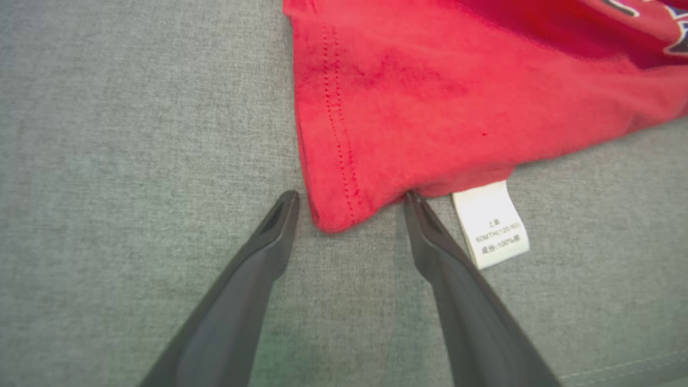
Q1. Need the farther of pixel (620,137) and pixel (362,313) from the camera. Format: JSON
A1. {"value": "pixel (620,137)"}

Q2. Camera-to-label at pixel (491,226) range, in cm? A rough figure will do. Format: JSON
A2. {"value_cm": 11}

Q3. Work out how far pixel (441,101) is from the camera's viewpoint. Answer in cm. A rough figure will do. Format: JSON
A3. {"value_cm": 12}

